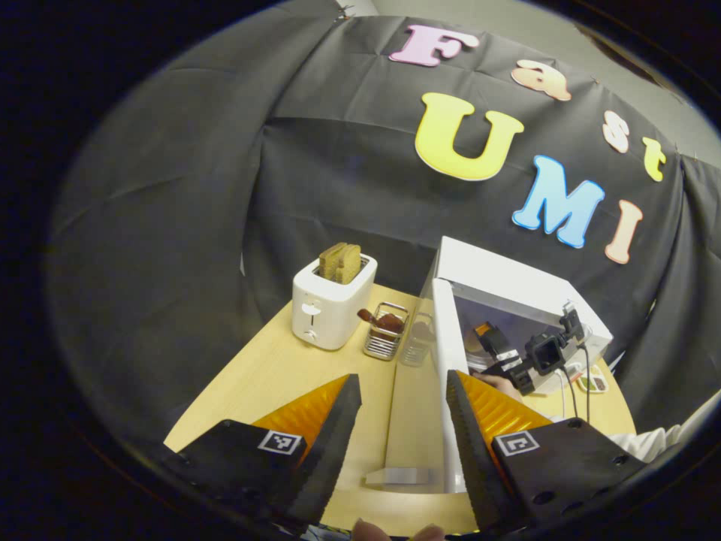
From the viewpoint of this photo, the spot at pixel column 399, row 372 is 42 cm away.
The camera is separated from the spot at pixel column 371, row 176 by 71 cm.
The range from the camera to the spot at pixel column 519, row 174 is 62 cm.
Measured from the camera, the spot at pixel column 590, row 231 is 61 cm away.
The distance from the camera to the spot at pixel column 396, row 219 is 76 cm.
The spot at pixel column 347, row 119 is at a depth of 63 cm.
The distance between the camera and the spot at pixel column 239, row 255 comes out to 82 cm.
